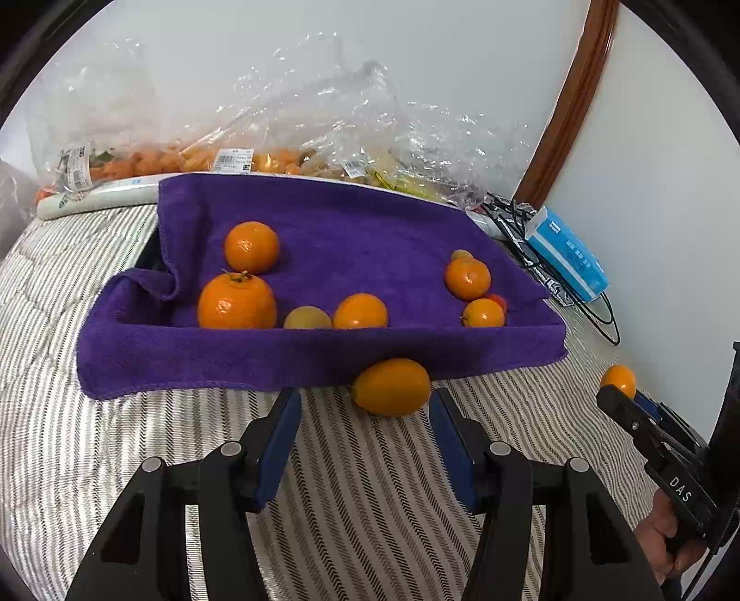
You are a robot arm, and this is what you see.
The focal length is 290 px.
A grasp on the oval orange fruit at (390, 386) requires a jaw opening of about 43 mm.
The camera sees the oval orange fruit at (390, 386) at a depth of 141 mm.
